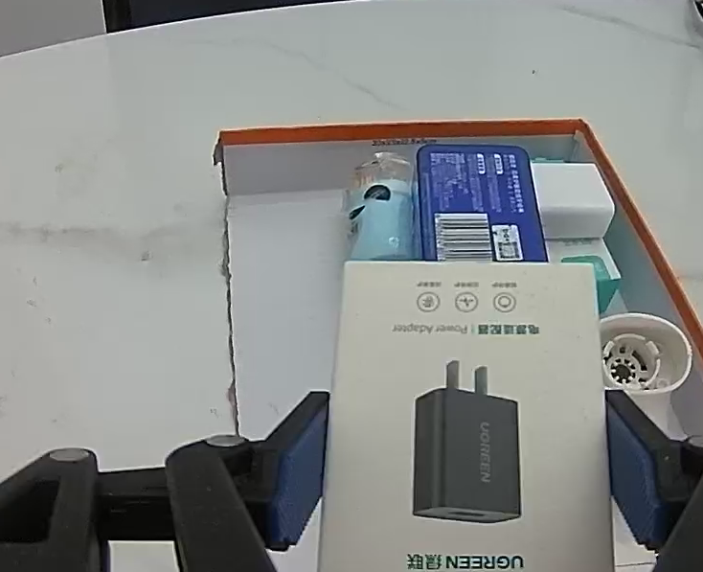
**What's the distance from my viewpoint to the blue box at column 479, row 204, in millimeters?**
~324 mm.

**Of the white power adapter box at column 465, row 435 and the point at column 444, row 164, which sits deeper in the scene?**
The point at column 444, row 164.

**The point at column 679, row 399 and the orange-rimmed white tray at column 283, row 286: how much farther off is the second one, in millimeters?**
~50 mm.

**Measure the straight-line distance from the white power adapter box at column 465, row 435 to the white block at column 572, row 199. I need it in millimeters.**
~255 mm.

**What distance is the white block at column 572, row 199 from the camera at, in millimeters?**
~357 mm.

**From the camera, how far is the point at column 288, row 349, in millimeters?**
~358 mm.

**Tell me which of the point at column 677, row 148 and the point at column 280, row 222 is more distant from the lens.**
The point at column 677, row 148.

